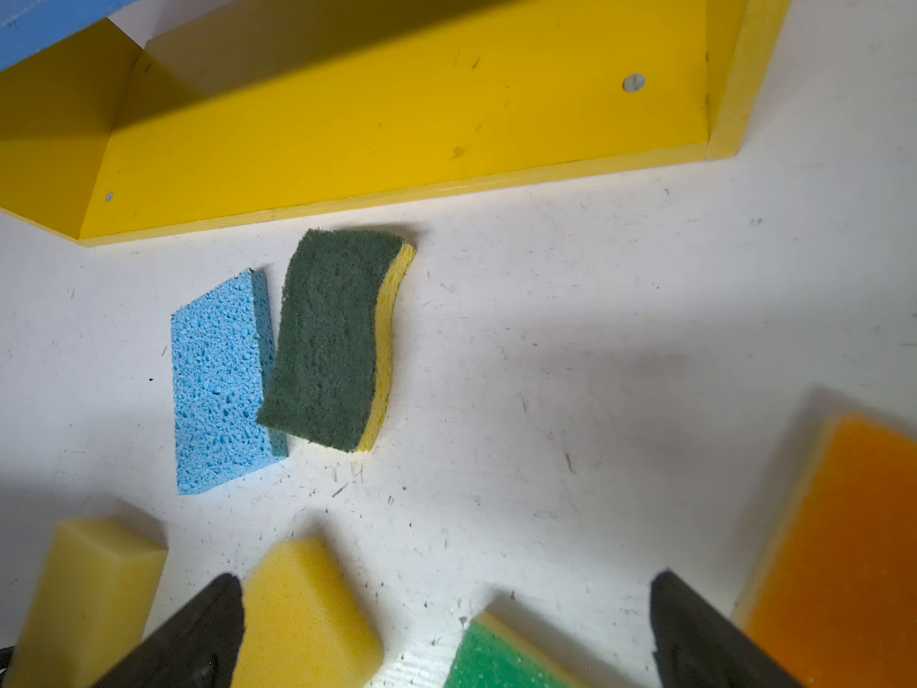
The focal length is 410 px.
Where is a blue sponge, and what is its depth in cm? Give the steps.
Position in the image: (223, 340)
Edge pixels: (210, 291), (233, 478)
Apparent size = √((233 - 210)² + (478 - 291)²) = 188 px
Real size ≈ 12.0 cm
Distance from the camera = focal length × real size / apparent size = 410 × 12.0 / 188 = 26.2 cm
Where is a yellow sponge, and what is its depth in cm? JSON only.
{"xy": [312, 650], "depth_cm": 18.0}
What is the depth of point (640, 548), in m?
0.16
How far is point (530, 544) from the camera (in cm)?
18.0
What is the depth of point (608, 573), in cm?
16.6
